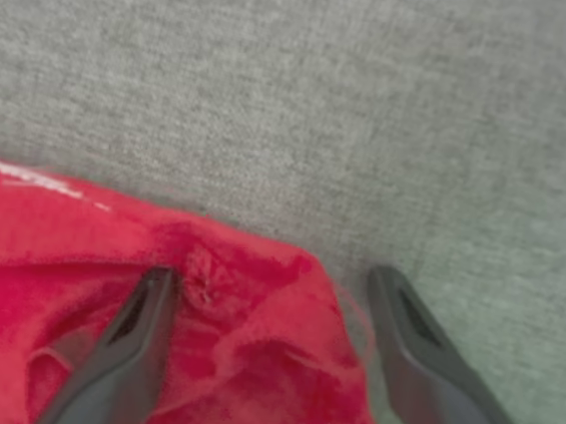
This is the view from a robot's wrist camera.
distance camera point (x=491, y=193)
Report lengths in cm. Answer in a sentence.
The camera is separated from point (x=491, y=193) by 9.7cm.
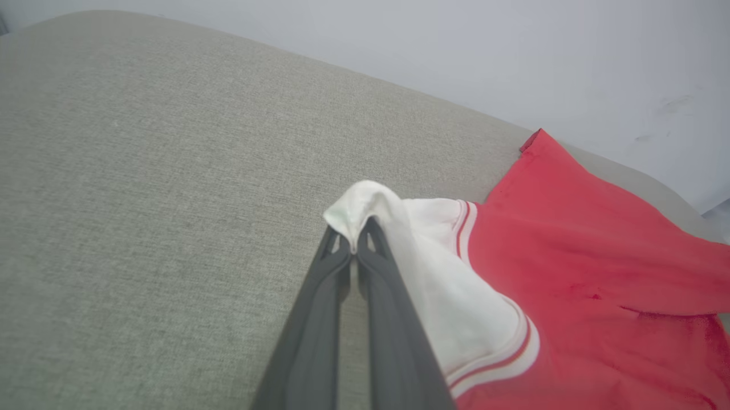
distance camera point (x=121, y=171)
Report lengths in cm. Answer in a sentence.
The camera is separated from point (x=121, y=171) by 17.7cm.
